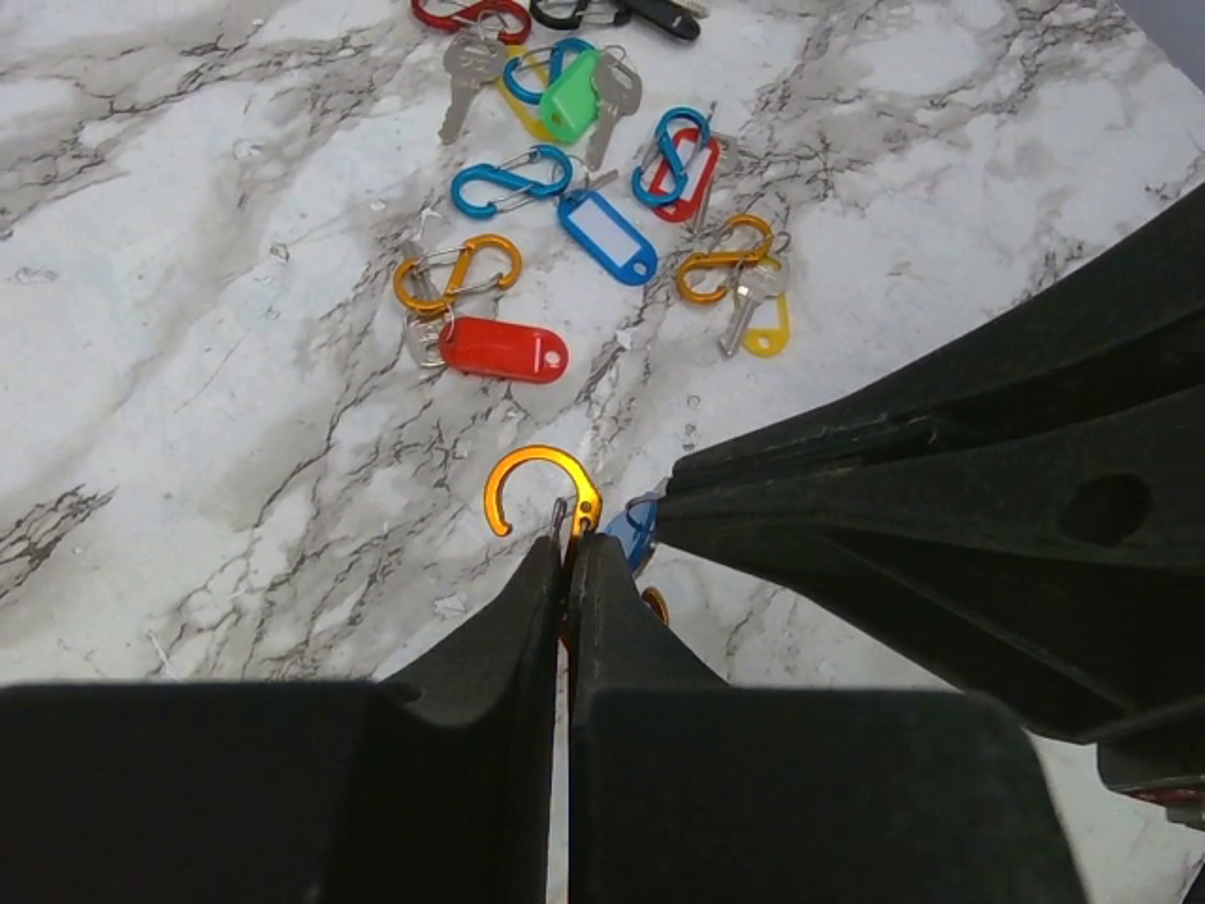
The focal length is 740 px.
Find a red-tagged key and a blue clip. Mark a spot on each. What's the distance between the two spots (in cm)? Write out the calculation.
Red-tagged key: at (479, 347), depth ~ 27.5 cm
Blue clip: at (499, 174), depth ~ 29.5 cm
Offset in the image plane ~ 7.3 cm
Depth offset = 29.5 - 27.5 = 2.0 cm
Total distance = sqrt(offset in the image plane**2 + depth offset**2) = sqrt(7.3**2 + 2.0**2) = 7.6 cm
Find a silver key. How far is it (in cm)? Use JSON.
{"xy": [475, 61], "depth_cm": 30.8}
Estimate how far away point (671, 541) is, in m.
0.14
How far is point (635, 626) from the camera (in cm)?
9.5
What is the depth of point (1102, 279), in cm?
8.9
